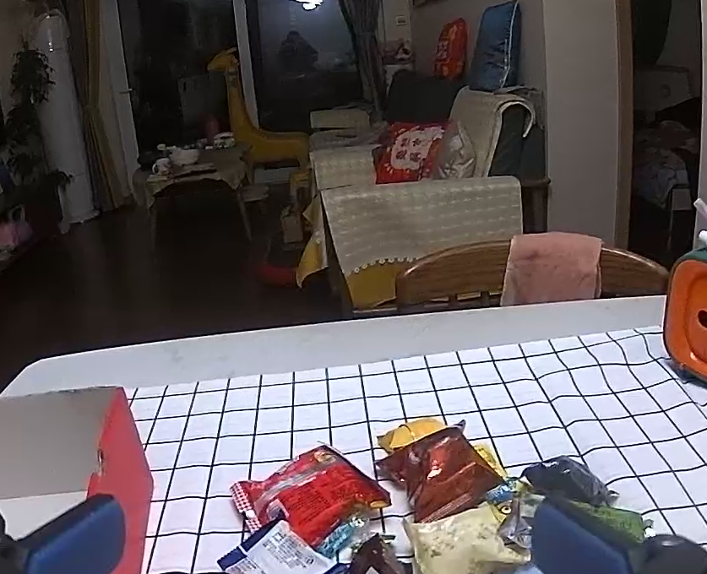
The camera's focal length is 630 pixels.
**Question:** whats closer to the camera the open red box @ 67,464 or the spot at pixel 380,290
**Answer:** the open red box @ 67,464

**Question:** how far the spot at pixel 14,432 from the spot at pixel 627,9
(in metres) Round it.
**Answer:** 2.4 m

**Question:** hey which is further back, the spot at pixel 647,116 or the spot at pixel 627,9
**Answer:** the spot at pixel 647,116

